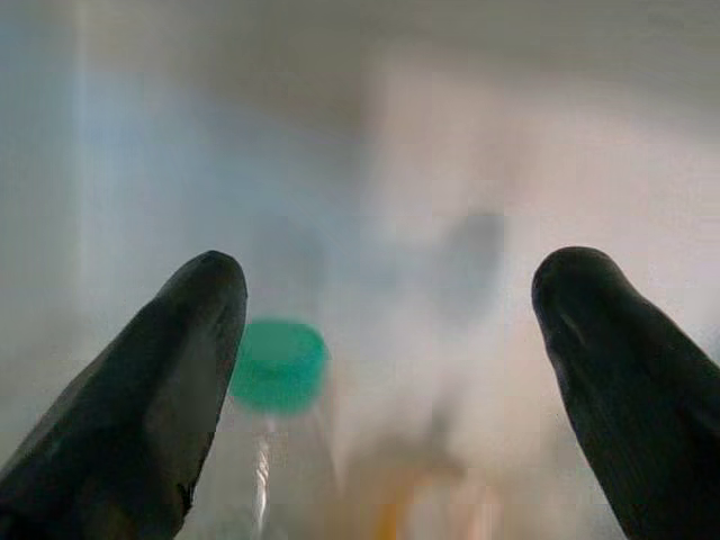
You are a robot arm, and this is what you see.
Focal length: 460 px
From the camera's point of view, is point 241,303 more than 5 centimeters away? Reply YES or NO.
YES

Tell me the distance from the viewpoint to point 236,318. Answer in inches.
approx. 3.6 inches

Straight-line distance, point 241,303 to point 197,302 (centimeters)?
approx. 1.9 centimeters

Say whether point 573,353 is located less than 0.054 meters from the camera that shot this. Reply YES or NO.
NO

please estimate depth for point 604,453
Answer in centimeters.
approx. 7.4 centimeters

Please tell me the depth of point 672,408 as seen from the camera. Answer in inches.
approx. 2.4 inches

